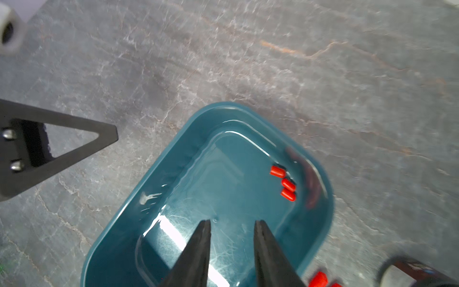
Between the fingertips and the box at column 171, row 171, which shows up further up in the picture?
In the picture, the box at column 171, row 171 appears further up.

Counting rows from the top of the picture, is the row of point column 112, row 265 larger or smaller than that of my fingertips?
The row number is larger for point column 112, row 265.

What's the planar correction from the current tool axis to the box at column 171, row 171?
It's 7.3 cm left and 3.2 cm down in the gripper's frame.

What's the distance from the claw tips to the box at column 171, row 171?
Distance is 12.5 cm.

